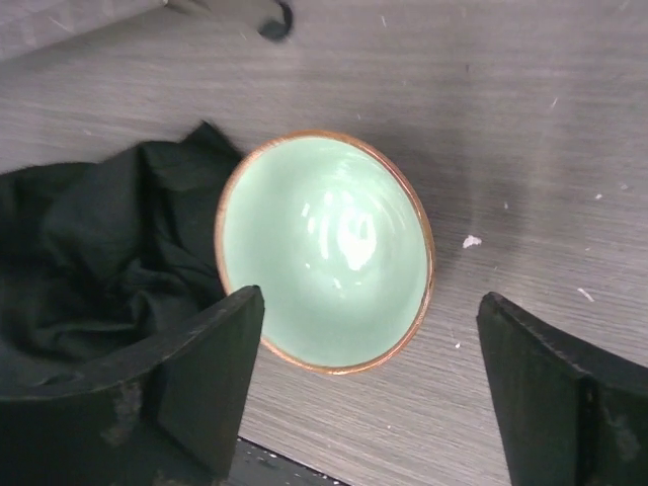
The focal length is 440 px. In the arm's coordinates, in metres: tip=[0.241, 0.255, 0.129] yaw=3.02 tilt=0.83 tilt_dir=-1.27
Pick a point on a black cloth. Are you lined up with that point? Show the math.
Black cloth: at (86, 258)
Where the gripper would land if lowered vertically: (422, 272)
Error right in the image ≈ -0.239 m
Error up in the image ≈ -0.009 m (measured in the arm's xy plane; from this camera angle, the point appears above the landing spot)
Image right, in the arm's axes = (cos(yaw), sin(yaw)) = (cos(3.02), sin(3.02)) = (-0.993, 0.121)
Image up, in the arm's axes = (-sin(yaw), cos(yaw)) = (-0.121, -0.993)
Move = error right × image right + error up × image up = -0.239 × (-0.993, 0.121) + (-0.009) × (-0.121, -0.993) = (0.238, -0.020) m
Goal = tip + move = (0.241, 0.255) + (0.238, -0.020) = (0.479, 0.235) m
Length of the move = √(0.238² + (-0.020)²) = 0.239 m
Lined up (within 0.02 m)? 0.239 ≥ 0.02, so no
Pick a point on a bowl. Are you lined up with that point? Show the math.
Bowl: at (324, 240)
Where the gripper would land if lowered vertically: (422, 272)
Error right in the image ≈ -0.072 m
Error up in the image ≈ 0.008 m
Image right, in the arm's axes = (cos(yaw), sin(yaw)) = (cos(3.02), sin(3.02)) = (-0.993, 0.121)
Image up, in the arm's axes = (-sin(yaw), cos(yaw)) = (-0.121, -0.993)
Move = error right × image right + error up × image up = -0.072 × (-0.993, 0.121) + 0.008 × (-0.121, -0.993) = (0.071, -0.017) m
Goal = tip + move = (0.241, 0.255) + (0.071, -0.017) = (0.312, 0.238) m
Length of the move = √(0.071² + (-0.017)²) = 0.073 m
Lined up (within 0.02 m)? 0.073 ≥ 0.02, so no
